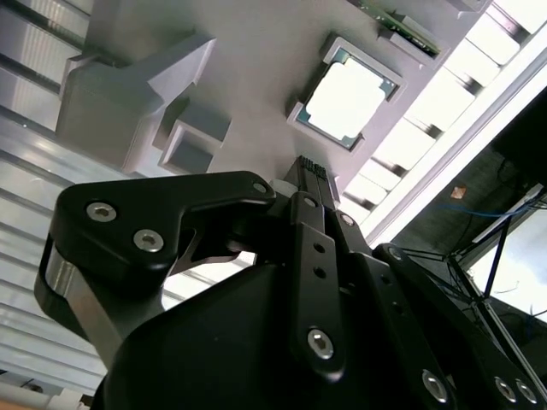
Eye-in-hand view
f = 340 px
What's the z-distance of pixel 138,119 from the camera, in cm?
10.9 cm.
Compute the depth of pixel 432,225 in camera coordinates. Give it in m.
1.349 m.
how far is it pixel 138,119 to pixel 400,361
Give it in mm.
100 mm.
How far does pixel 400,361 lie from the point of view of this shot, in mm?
69 mm.
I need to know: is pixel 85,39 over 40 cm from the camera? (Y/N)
N.
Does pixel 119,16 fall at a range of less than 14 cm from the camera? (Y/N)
N.
